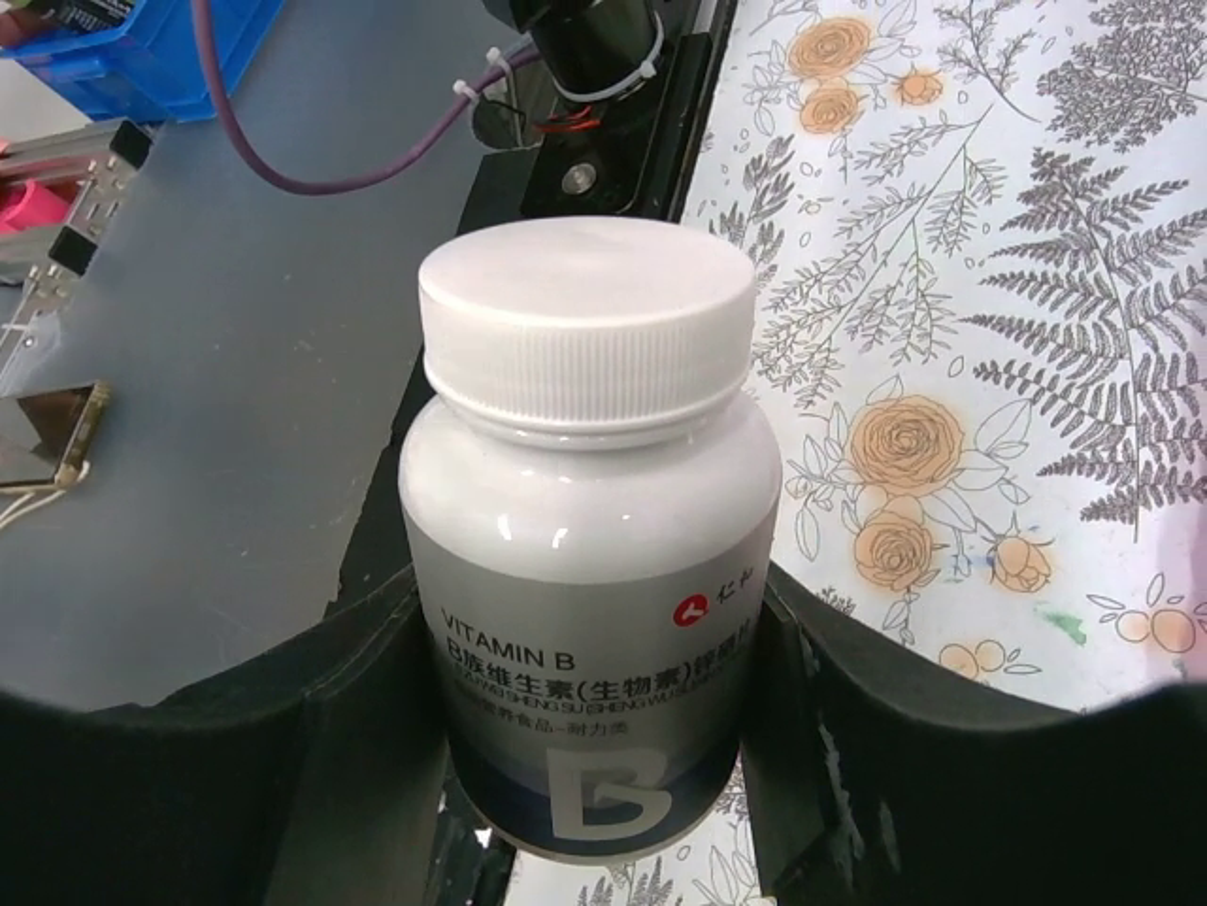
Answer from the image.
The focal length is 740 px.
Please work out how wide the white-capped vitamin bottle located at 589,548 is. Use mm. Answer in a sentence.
It measures about 45 millimeters.
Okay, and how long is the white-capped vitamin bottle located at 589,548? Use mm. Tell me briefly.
Around 90 millimeters long.
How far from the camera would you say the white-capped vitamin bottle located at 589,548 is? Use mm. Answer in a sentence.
It's 79 millimeters away.
